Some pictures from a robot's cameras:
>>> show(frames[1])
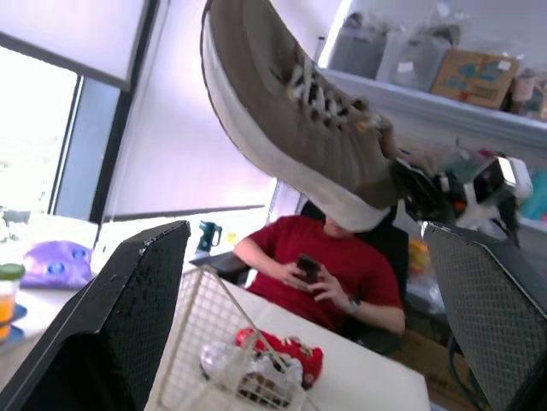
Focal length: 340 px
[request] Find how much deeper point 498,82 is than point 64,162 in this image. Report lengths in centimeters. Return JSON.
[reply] {"value_cm": 17.8}
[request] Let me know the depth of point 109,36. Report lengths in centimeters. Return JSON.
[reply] {"value_cm": 92.2}
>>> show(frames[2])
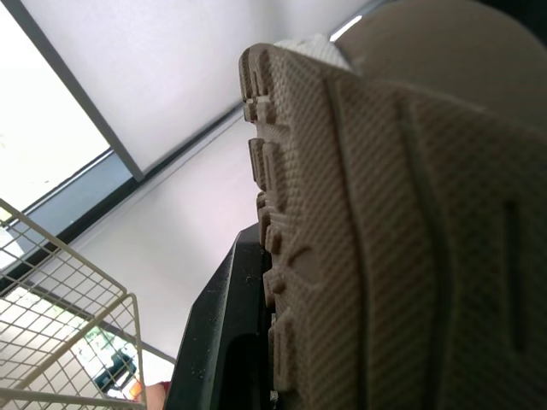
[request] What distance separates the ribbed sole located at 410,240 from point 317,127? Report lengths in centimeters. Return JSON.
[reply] {"value_cm": 2.7}
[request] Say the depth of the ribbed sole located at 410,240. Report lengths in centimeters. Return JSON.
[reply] {"value_cm": 5.9}
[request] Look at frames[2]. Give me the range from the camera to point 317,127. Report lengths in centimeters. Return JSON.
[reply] {"value_cm": 6.4}
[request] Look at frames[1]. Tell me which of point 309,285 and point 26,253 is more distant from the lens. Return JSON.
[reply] {"value": "point 309,285"}
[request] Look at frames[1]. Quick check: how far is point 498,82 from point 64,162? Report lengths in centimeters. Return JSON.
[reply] {"value_cm": 152.5}
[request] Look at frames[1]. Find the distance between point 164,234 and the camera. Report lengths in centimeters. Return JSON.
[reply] {"value_cm": 8.4}
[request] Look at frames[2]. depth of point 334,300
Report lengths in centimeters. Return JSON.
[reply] {"value_cm": 6.4}
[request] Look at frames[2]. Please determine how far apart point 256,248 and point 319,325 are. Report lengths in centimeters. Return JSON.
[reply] {"value_cm": 2.3}
